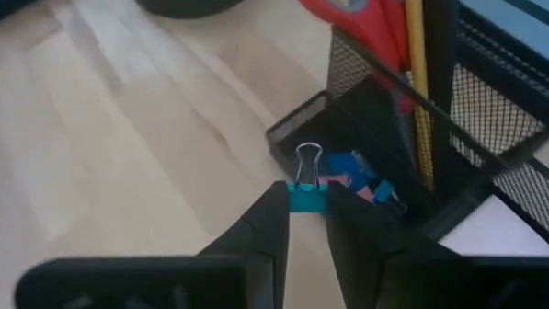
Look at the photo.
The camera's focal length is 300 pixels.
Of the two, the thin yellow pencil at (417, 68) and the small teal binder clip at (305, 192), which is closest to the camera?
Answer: The small teal binder clip is nearer.
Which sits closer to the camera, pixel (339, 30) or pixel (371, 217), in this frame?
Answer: That's pixel (371, 217).
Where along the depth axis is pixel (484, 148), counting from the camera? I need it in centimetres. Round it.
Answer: It's about 12 cm away.
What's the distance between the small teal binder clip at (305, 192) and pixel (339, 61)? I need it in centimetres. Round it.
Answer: My estimate is 10 cm.
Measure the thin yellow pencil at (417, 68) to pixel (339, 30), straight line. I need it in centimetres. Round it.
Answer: About 5 cm.
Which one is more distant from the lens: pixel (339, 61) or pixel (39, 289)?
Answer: It's pixel (339, 61).
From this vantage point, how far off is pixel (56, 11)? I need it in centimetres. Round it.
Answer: About 31 cm.
